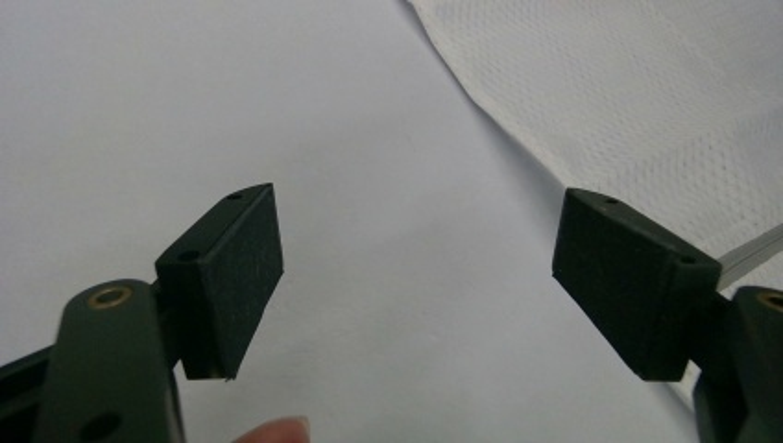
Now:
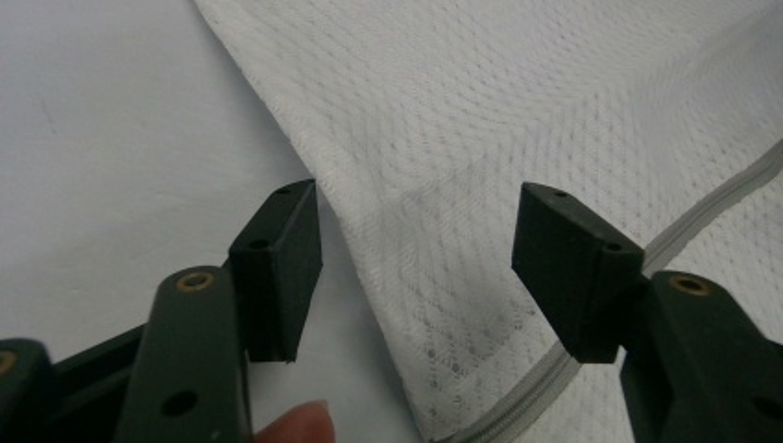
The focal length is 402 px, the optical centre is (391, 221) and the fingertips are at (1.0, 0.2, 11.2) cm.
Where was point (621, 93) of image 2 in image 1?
[727, 133]
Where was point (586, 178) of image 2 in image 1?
[700, 191]
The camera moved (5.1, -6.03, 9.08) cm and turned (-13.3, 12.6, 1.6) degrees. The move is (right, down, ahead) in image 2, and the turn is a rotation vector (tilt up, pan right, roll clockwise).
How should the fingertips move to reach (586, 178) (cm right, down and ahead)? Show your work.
Match in image 1: (700, 191)
Lens distortion: small
With the camera's turn undone = (700, 191) rotated by (13.3, -12.6, -1.6) degrees = (586, 97)
Parallax in y = 97 − 178 = -81 px
Pixels from centre = 97 − 221 = -124 px
Depth = (focal length × move down − pixels from centre × move ahead) ÷ parallax = (402 × (-6.03) − (-124) × 9.08) ÷ (-81) = (-2424.06 − (-1125.92)) ÷ (-81) = -1298.14 ÷ (-81) = 16.0 cm
Right of the camera = (x − centre x) × depth ÷ focal length = (586 − 391) × 16.0 ÷ 402 = 7.8 cm
Down from the camera = (y − centre y) × depth ÷ focal length = (178 − 221) × 16.0 ÷ 402 = -1.7 cm
Offset = (right, down, depth) − fingertips = (7.8, -1.7, 16.0) − (1.0, 0.2, 11.2) = (6.8, -1.9, 4.8) cm
Is that point where the fingertips would close? no
